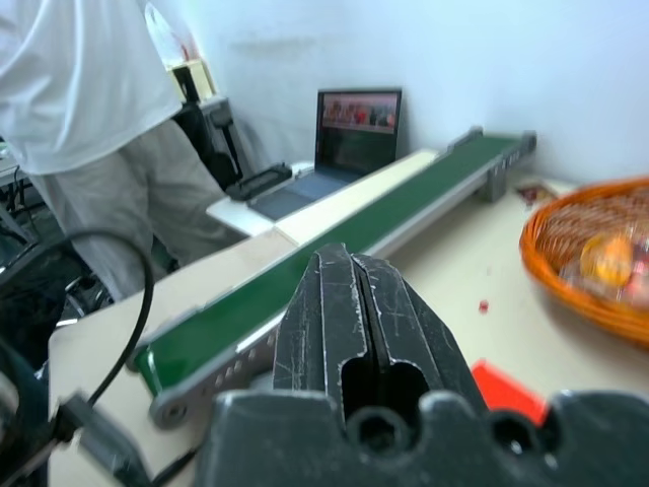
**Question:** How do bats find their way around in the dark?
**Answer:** Many bats make high-pitched calls and listen for the echoes.

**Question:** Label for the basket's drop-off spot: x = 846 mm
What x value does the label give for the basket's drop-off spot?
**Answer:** The label gives an x value of 846 mm.

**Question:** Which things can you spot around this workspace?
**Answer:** Conveyor belt, laptop, basket, person, table, gripper

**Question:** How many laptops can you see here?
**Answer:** One laptop

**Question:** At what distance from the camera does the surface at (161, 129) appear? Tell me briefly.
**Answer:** Maybe 98.3 centimeters.

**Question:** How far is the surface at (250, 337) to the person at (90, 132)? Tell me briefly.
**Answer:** Roughly 77.4 centimeters in a straight line.

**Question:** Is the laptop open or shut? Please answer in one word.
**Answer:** Open

